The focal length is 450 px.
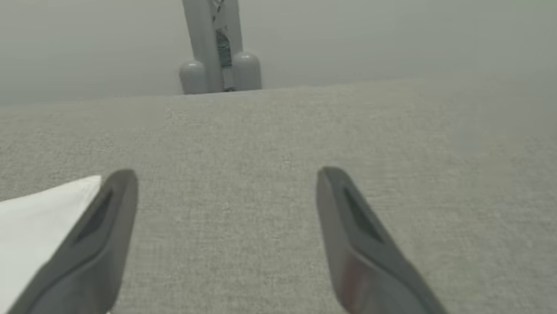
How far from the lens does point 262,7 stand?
1.932ft

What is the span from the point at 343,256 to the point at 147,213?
19.1 centimetres

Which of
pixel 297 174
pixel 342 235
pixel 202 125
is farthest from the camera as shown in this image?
pixel 202 125

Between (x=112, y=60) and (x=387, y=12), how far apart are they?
1.271 feet

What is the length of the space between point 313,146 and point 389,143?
5.0 cm

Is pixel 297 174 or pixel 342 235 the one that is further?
pixel 297 174

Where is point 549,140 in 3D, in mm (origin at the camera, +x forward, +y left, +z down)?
(313, -174, -11)

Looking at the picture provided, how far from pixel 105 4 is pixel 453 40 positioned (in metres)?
0.47

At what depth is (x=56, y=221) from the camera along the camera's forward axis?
0.24 m

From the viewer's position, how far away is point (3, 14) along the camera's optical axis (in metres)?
0.55

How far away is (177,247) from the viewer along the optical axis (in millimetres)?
243

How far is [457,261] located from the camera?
240 mm

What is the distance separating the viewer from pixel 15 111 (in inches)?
14.09

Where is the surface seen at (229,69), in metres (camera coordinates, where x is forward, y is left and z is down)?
(0.658, 0.073, -0.129)

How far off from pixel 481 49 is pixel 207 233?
54.3 cm

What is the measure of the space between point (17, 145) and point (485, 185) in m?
0.32

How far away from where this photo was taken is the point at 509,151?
0.30 metres

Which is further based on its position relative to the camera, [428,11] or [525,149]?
[428,11]

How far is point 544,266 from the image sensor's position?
24.0 cm

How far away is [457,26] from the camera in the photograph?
618 millimetres

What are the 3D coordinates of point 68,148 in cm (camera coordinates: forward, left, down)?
(31.2, 15.3, -0.5)

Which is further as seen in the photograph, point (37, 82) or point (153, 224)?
point (37, 82)

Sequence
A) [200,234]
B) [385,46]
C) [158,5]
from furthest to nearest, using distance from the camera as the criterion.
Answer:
[385,46], [158,5], [200,234]
